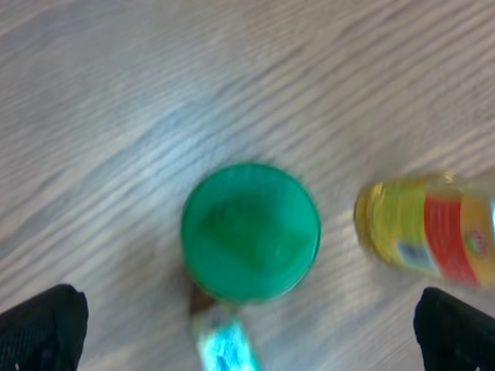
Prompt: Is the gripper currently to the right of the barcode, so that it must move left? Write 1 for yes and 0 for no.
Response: 0

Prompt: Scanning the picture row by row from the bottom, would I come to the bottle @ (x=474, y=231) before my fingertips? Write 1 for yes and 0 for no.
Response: 0.

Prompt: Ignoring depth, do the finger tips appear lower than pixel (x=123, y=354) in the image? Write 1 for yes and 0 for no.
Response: 0.

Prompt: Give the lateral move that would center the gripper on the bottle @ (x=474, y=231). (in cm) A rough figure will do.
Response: 10 centimeters right.

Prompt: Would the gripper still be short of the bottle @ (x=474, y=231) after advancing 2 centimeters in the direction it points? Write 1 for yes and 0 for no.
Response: 1

